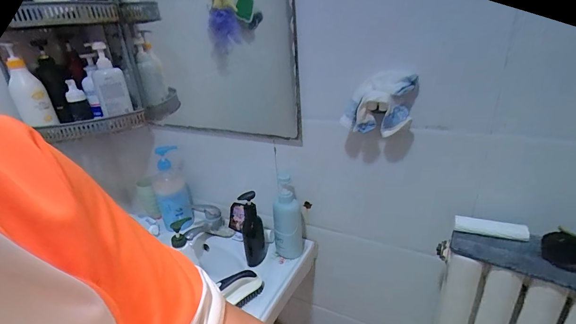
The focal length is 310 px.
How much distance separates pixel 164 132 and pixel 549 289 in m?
0.959

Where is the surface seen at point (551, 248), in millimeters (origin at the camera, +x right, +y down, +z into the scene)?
(435, 143, 514)

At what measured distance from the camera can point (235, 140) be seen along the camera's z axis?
0.851 meters

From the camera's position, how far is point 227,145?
868 millimetres

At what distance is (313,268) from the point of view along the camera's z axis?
0.915 meters

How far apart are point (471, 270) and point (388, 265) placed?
25.4 centimetres

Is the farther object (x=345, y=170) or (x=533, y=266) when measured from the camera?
(x=345, y=170)

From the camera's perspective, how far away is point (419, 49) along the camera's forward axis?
46.9 centimetres

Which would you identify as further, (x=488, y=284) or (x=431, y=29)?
(x=488, y=284)

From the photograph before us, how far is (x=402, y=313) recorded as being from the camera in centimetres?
83.6

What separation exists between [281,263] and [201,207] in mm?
290

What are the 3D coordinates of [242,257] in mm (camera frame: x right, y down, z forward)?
(-126, 265, 862)

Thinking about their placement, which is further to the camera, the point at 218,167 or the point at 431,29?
the point at 218,167

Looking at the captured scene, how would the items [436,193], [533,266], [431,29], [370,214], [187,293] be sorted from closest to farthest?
1. [187,293]
2. [431,29]
3. [533,266]
4. [436,193]
5. [370,214]

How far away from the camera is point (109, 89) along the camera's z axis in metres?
0.867

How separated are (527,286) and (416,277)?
0.894 ft

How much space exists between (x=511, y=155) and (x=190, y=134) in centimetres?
78.2

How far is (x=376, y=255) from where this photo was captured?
0.793 m

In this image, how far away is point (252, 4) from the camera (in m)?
1.622

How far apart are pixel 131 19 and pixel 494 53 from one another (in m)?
0.891

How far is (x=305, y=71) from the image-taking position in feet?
3.272

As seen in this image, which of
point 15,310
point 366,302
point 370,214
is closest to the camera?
point 15,310

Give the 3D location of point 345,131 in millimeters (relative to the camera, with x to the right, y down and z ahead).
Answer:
(121, -65, 652)
